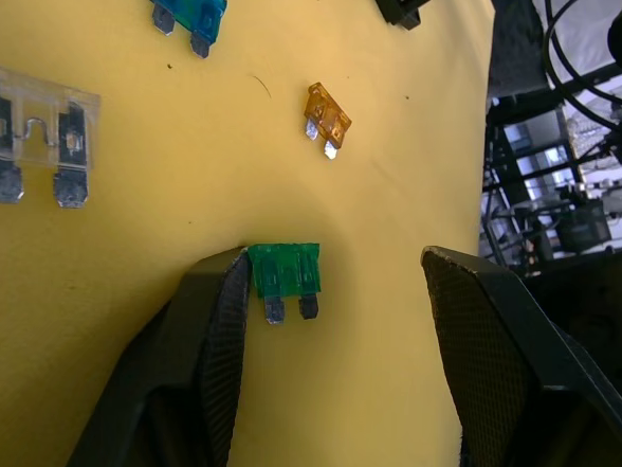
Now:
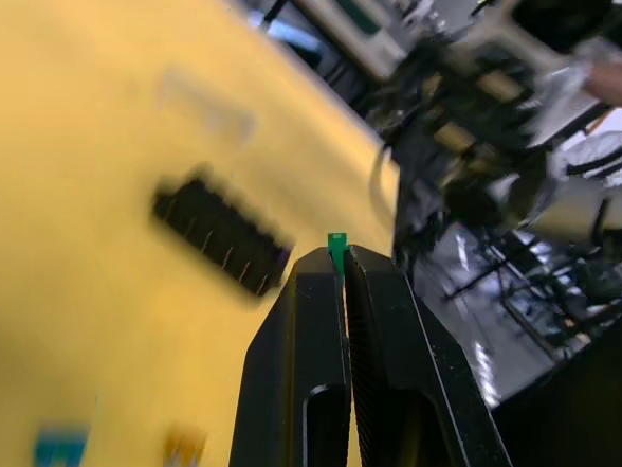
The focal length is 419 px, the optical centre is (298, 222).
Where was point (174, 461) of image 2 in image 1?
[312, 118]
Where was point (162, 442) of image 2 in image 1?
[304, 85]
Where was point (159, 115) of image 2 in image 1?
out of view
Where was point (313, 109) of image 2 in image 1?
out of view
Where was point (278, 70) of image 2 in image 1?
out of view
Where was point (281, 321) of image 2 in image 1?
on the gripper
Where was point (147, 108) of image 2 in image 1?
out of view
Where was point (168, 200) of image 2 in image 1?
out of view
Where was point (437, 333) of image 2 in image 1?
on the gripper
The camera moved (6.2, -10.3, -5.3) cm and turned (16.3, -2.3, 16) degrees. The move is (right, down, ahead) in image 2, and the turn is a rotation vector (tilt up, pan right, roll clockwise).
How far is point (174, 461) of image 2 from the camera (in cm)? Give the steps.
Same point in image 1: (312, 118)
Lens distortion: small
With the camera's turn undone = (312, 118) rotated by (-16.3, 2.3, -16) degrees = (316, 236)
Disparity in y = 236 − 461 = -225 px
Pixels from centre = 236 − 222 = 14 px
Depth = (focal length × move down − pixels from centre × move ahead) ÷ disparity = (419 × (-10.3) − 14 × (-5.3)) ÷ (-225) = (-4315.7 − (-74.2)) ÷ (-225) = -4241.5 ÷ (-225) = 18.9 cm
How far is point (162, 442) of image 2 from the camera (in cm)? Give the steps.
Same point in image 1: (304, 85)
Lens distortion: small
With the camera's turn undone = (304, 85) rotated by (-16.3, 2.3, -16) degrees = (300, 208)
Disparity in y = 208 − 442 = -234 px
Pixels from centre = 208 − 222 = -14 px
Depth = (focal length × move down − pixels from centre × move ahead) ÷ disparity = (419 × (-10.3) − (-14) × (-5.3)) ÷ (-234) = (-4315.7 − 74.2) ÷ (-234) = -4389.9 ÷ (-234) = 18.8 cm
